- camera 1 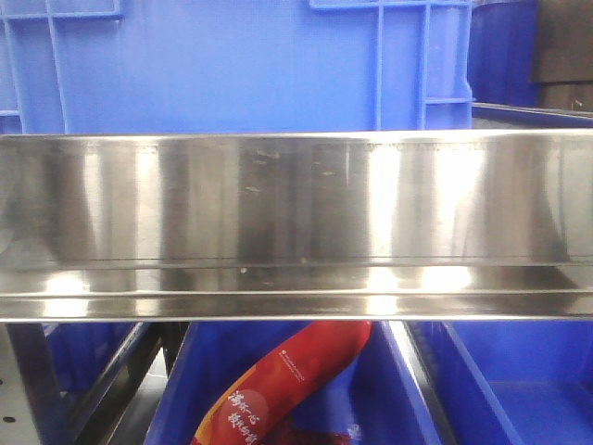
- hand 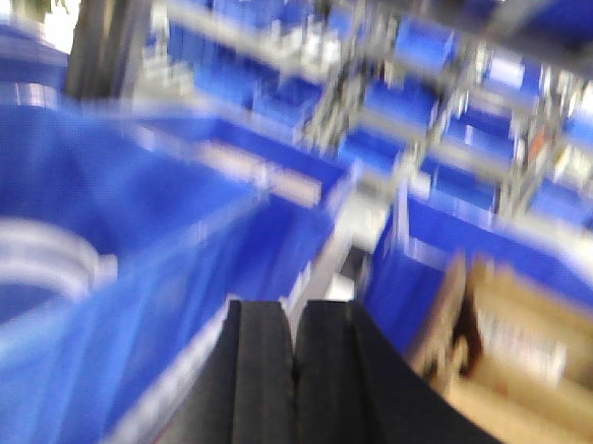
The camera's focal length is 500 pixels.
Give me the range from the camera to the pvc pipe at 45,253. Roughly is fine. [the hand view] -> About 55 centimeters.
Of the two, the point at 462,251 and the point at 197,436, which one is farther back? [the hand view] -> I think the point at 462,251.
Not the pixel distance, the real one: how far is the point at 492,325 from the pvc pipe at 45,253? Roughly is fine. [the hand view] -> About 48 centimeters apart.
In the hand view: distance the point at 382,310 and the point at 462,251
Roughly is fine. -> 41 centimeters
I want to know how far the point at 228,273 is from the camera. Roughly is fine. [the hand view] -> It's 57 centimeters away.
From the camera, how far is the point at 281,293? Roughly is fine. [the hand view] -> It's 63 centimeters away.
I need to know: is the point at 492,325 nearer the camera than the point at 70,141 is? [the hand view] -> Yes
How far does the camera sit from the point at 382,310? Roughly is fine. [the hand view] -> That's 60 centimeters.
